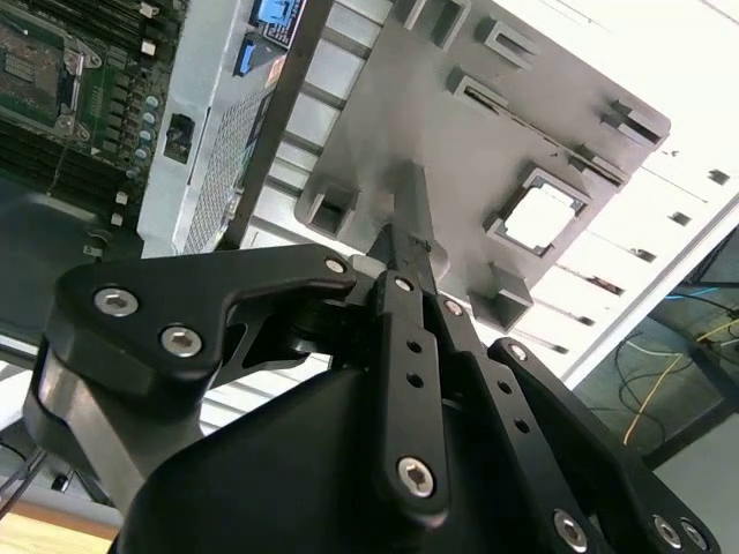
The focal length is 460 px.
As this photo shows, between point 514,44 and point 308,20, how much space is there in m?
0.134

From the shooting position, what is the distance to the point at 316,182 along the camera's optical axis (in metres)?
0.366

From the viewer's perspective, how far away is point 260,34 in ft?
0.645

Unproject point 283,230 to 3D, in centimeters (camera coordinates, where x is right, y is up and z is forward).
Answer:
(-7.3, 3.8, 39.5)

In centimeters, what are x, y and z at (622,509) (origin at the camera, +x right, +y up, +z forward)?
(4.8, -4.5, 8.6)

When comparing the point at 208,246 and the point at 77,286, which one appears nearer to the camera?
the point at 77,286

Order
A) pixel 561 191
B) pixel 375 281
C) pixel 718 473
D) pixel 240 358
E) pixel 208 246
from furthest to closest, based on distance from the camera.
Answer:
pixel 718 473
pixel 561 191
pixel 208 246
pixel 375 281
pixel 240 358

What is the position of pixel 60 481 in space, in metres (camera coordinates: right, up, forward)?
(-1.356, -0.919, 1.994)

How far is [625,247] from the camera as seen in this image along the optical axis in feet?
1.293

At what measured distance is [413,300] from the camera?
0.396 feet

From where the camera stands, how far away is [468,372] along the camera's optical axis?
10.2 cm

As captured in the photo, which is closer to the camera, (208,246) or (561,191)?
(208,246)

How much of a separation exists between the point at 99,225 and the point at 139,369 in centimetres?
35.3

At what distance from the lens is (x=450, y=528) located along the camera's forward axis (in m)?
0.067

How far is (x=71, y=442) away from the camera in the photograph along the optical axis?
3.18 inches

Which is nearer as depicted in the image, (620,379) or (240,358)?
(240,358)

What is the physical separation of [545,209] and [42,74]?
0.376 metres

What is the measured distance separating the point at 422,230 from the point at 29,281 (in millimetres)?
251

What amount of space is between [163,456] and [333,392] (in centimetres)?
3.0

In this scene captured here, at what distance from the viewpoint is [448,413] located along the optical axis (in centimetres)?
9.4

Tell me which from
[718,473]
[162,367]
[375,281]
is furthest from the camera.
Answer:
[718,473]

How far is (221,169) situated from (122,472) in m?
0.214

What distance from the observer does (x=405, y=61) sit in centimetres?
31.5
